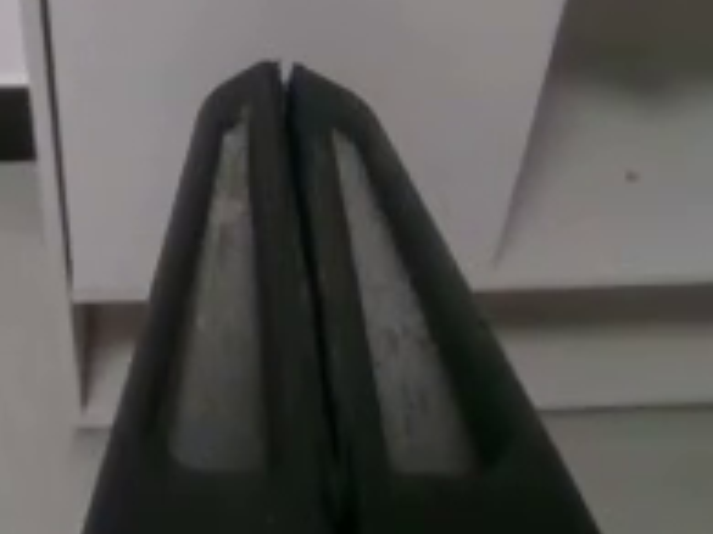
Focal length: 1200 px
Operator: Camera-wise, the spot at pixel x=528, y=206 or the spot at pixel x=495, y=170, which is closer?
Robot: the spot at pixel x=495, y=170
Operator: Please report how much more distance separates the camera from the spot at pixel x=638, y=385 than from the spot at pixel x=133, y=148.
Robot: 10.4 in
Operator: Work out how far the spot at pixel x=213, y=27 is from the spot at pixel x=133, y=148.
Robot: 3.2 in
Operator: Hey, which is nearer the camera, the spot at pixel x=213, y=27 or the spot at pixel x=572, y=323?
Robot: the spot at pixel x=213, y=27
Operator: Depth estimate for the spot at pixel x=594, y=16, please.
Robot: 34.9 in
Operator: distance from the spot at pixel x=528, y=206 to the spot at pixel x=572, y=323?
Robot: 5.4 in
